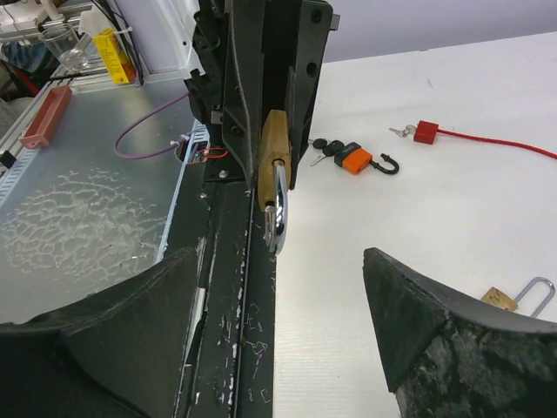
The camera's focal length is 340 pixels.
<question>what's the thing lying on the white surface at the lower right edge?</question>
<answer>It's a brass padlock with a silver shackle.</answer>
<question>Can you tell how far the padlock @ <275, 150> is from the camera (cm)? No need to be exact. Reply in plain English.</question>
<answer>Estimated at 18 centimetres.</answer>
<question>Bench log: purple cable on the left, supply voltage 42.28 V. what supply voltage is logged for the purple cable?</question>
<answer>The purple cable's supply voltage is logged as 42.28 V.</answer>
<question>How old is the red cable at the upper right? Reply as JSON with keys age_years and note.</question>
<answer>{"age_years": null, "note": "can't tell age from the photo"}</answer>
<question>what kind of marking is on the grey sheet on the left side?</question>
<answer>pale, squiggly blotches</answer>
